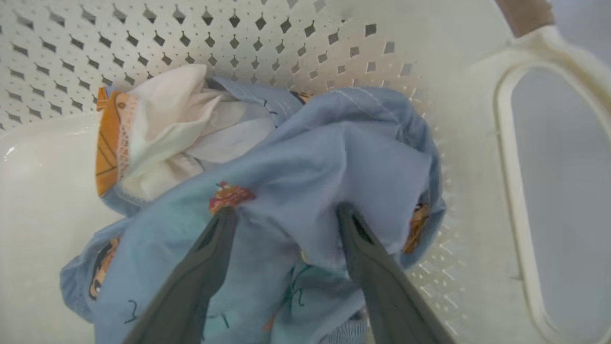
depth to the spot at pixel x=166, y=177: 12.3 cm
Euclidean distance the spot at pixel x=137, y=104 to the spot at pixel x=292, y=49: 8.2 cm
distance the spot at pixel x=246, y=122 to the spot at pixel x=120, y=2: 6.9 cm
the spot at pixel x=246, y=122 distance to camera: 12.8 cm
